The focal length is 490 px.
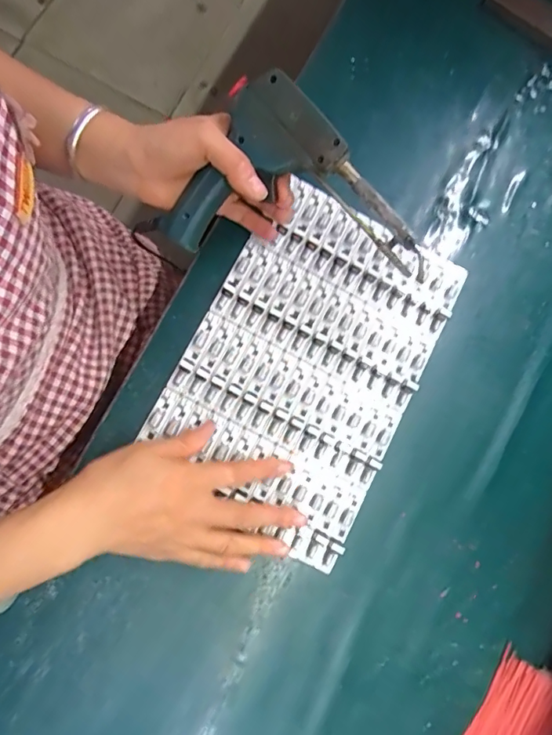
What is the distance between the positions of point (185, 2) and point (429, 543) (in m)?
1.49

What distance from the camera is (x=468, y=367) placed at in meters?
0.45

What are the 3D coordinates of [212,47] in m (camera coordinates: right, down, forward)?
(-0.176, -0.892, 1.357)

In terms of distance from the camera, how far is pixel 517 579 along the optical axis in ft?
1.40

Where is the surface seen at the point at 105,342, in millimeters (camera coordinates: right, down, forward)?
(-159, -23, 454)

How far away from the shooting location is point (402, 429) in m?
0.44

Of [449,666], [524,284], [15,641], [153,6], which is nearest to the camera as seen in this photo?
[15,641]

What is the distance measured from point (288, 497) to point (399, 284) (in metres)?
0.21

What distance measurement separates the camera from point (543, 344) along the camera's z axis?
461 millimetres

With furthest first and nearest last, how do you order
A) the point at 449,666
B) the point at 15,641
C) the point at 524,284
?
the point at 524,284 → the point at 449,666 → the point at 15,641

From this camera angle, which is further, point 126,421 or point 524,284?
point 524,284

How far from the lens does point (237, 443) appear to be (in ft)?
1.35

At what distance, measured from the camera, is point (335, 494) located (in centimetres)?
41.6

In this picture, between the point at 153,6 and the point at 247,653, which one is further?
the point at 153,6

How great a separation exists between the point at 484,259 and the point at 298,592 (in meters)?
0.35

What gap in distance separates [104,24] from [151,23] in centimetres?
14.4

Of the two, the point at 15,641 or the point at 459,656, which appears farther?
the point at 459,656

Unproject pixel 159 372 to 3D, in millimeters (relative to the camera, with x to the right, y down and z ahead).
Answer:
(-99, 4, 415)

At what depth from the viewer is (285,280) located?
1.436ft

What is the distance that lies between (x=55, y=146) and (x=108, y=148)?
57 mm

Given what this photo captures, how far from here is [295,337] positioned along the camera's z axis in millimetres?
426

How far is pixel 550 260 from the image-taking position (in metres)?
0.48

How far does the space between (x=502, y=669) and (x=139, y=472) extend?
34.6cm
